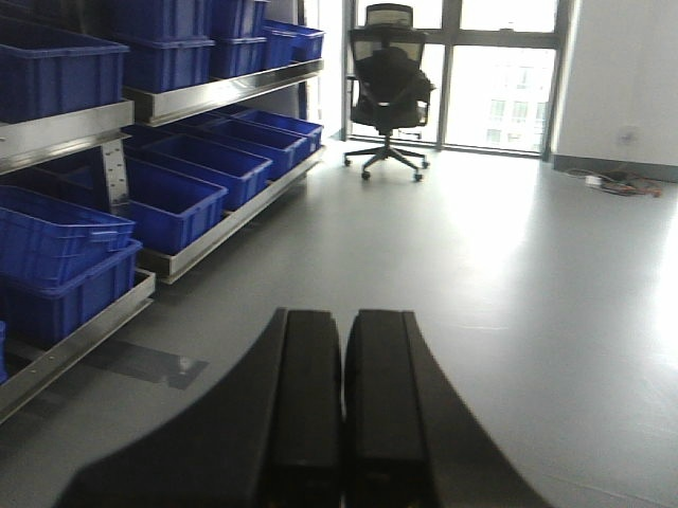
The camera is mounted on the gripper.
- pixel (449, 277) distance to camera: 7.3 feet.
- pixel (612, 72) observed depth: 12.1 feet.
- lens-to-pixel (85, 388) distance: 4.9 feet.
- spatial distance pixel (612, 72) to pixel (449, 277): 8.0 feet.
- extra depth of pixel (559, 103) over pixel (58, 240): 8.8 feet.
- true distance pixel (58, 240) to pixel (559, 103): 12.1 feet.
